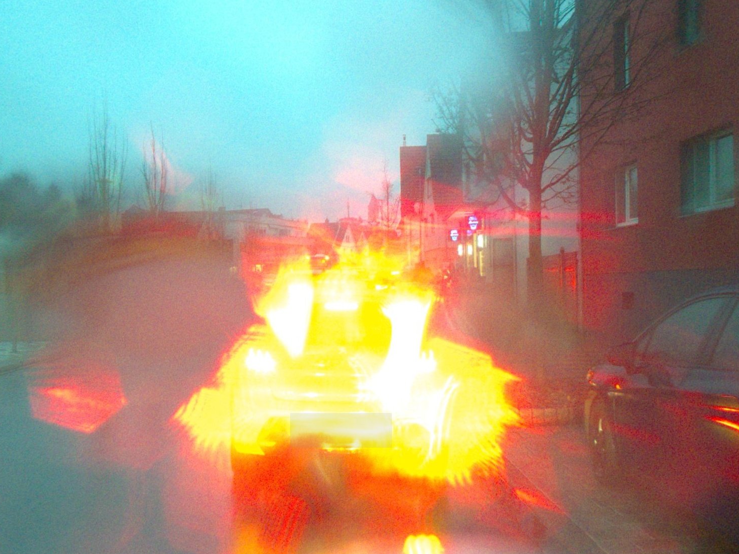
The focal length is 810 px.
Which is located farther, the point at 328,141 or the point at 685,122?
the point at 685,122

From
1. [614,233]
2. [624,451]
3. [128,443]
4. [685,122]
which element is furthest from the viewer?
[614,233]

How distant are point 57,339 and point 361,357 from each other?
12824mm

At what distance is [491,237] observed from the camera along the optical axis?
97.4 feet

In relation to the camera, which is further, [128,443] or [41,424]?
[41,424]

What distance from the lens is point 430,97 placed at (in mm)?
10627

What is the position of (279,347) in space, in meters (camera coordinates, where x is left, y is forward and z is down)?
(0.66, 6.00, 0.50)

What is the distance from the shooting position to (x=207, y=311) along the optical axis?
106 ft

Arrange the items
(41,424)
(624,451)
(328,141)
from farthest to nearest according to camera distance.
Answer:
(41,424) > (328,141) > (624,451)

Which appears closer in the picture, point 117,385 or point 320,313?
point 320,313

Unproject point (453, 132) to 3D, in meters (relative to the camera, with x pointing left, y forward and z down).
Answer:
(-1.03, 10.07, -1.70)

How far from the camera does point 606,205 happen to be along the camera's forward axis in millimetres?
17417

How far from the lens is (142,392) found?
425 inches

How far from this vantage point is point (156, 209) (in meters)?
30.7

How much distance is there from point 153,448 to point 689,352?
4600mm

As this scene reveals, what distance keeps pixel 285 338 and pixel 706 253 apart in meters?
9.24

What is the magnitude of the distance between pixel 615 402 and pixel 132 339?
15.5 metres

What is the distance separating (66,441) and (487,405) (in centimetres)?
456

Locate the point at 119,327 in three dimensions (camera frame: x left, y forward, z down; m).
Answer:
(6.62, 21.31, 1.27)

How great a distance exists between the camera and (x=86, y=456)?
22.9 ft

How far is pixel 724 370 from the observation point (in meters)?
4.26

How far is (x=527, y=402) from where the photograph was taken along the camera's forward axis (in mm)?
8926

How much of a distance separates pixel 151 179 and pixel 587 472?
87.4 feet
